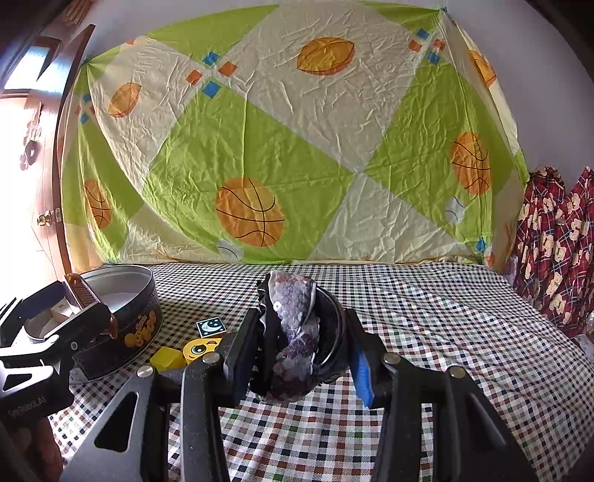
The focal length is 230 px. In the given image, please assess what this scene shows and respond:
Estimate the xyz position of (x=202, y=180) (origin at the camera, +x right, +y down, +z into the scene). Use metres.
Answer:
(-0.221, -0.171, 0.463)

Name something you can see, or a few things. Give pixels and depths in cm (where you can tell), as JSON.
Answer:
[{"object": "yellow smiley brick", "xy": [202, 349]}, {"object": "tin", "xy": [137, 318], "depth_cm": 22.6}, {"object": "moon", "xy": [210, 326], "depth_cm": 25.0}, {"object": "basketball-print sheet", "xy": [297, 148], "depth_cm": 43.9}]

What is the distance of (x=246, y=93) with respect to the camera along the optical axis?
40.1 centimetres

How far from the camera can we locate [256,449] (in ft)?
0.42

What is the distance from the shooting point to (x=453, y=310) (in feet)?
1.00

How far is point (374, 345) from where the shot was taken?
80 mm

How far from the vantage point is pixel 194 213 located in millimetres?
492

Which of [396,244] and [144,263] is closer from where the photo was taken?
[396,244]

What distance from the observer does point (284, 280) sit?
11.7cm

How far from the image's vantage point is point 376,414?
6.21 inches

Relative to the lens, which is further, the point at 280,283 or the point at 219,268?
the point at 219,268

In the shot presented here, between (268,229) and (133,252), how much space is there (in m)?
0.42

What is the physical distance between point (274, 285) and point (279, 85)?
0.48m

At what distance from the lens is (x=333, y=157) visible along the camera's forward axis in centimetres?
44.1

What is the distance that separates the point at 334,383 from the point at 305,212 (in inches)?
14.08

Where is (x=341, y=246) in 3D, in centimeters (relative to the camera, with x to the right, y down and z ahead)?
(9.3, -2.1, 50.8)

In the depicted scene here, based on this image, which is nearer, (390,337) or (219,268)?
(390,337)

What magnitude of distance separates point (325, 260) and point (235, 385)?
0.47 metres
